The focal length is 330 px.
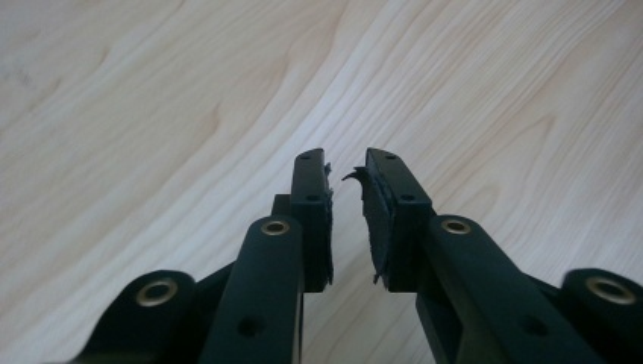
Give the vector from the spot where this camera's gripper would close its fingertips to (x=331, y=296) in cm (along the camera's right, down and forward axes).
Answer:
(-0.6, 3.6, 1.1)

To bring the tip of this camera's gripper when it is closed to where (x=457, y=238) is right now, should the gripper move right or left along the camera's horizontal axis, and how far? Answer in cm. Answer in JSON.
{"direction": "right", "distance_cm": 2.0}

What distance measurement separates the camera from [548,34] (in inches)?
6.94

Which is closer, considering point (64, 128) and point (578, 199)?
point (578, 199)

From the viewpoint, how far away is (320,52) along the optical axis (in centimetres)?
18.6

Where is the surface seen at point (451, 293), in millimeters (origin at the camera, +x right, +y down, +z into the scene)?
(25, 22, 64)

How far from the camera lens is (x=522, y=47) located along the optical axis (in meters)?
0.173

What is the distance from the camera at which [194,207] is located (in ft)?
0.483

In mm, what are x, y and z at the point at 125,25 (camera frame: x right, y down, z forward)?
(-130, -104, 217)

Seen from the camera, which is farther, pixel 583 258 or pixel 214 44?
pixel 214 44

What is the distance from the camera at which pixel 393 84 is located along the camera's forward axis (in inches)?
6.70

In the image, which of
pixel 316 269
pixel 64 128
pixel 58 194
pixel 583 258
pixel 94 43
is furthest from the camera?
pixel 94 43

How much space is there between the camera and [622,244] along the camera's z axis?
123mm

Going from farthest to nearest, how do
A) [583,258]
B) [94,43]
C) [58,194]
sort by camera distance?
[94,43], [58,194], [583,258]

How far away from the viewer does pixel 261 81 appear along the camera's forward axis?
0.589 feet

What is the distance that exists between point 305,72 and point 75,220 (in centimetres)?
13.3

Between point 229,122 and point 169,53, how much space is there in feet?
0.237

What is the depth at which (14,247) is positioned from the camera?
5.72 inches

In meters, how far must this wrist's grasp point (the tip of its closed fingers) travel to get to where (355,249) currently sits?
0.027

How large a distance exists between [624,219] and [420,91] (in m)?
0.098

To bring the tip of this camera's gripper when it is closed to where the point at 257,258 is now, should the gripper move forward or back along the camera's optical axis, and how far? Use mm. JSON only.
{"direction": "back", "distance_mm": 47}

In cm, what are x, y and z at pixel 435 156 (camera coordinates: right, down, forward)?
(5.1, -1.1, 14.8)

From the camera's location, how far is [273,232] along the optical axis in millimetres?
76

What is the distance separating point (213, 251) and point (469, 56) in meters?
0.161

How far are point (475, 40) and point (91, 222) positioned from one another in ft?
0.703

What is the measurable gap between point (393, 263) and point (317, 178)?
0.031 meters
